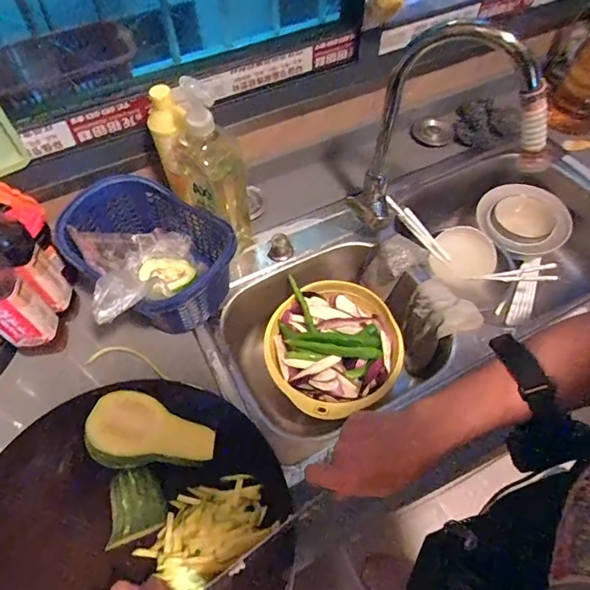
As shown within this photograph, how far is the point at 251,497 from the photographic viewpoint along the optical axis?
0.50 metres

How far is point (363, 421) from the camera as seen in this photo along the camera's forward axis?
1.449ft

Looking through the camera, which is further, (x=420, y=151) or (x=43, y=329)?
(x=420, y=151)

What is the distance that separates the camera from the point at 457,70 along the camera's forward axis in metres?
0.86

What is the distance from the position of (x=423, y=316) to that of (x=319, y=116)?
38.7 centimetres

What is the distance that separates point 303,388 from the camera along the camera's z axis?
0.70 metres

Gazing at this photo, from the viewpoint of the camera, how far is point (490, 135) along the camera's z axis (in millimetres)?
822

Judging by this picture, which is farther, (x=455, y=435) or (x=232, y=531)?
(x=232, y=531)

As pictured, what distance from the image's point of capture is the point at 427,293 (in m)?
0.72

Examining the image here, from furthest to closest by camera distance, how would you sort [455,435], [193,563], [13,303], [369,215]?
[369,215]
[13,303]
[193,563]
[455,435]

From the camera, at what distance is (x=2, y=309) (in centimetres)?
54.8

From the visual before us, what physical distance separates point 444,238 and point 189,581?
671 mm

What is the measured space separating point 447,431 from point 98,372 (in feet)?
1.90

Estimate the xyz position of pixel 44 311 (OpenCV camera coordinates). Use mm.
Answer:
(-346, 23, 614)

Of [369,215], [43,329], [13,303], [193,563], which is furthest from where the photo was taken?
[369,215]

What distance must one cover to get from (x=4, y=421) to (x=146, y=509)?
1.505 ft

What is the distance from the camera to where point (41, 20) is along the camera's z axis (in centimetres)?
70.1

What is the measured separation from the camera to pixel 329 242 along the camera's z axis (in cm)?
76.6

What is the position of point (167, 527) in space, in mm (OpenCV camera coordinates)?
(-135, 245, 468)

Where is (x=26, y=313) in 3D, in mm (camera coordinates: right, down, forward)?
(-344, 23, 569)

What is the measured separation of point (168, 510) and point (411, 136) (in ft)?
2.44

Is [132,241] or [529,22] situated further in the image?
[529,22]

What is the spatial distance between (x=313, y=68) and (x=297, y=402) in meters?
0.54
